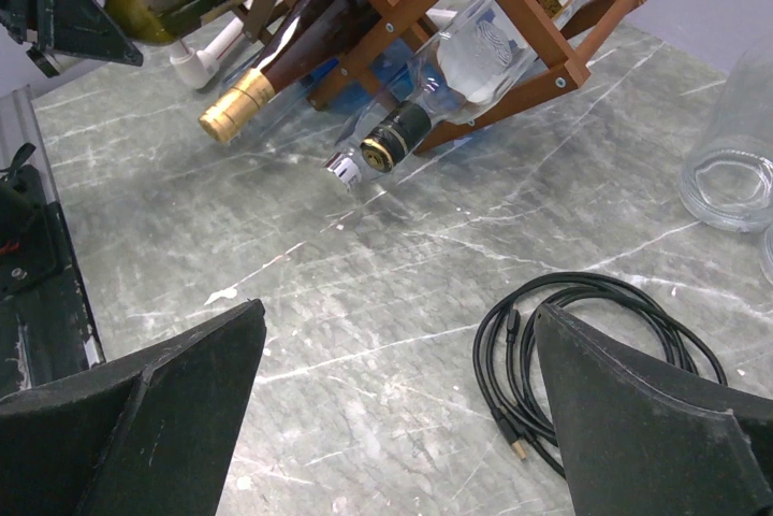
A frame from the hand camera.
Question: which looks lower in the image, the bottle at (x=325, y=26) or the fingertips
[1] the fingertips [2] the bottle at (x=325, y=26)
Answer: [1]

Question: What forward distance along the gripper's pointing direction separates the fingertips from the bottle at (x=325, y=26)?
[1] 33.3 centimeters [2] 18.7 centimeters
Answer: [1]

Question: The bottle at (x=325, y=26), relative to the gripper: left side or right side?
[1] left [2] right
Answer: [1]

